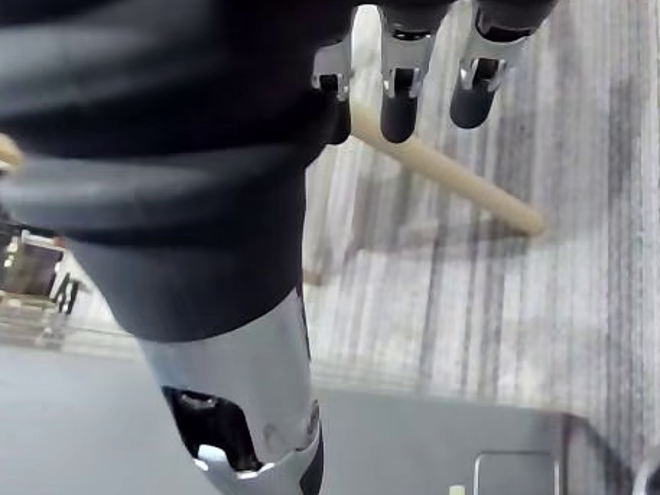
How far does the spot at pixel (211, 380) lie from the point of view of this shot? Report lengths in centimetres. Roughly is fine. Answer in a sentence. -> The spot at pixel (211, 380) appears at a camera distance of 7 cm.
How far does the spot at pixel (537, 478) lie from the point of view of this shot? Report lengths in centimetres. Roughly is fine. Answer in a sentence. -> The spot at pixel (537, 478) appears at a camera distance of 33 cm.
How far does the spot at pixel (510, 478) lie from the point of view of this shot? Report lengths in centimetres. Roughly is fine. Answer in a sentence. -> The spot at pixel (510, 478) appears at a camera distance of 31 cm.
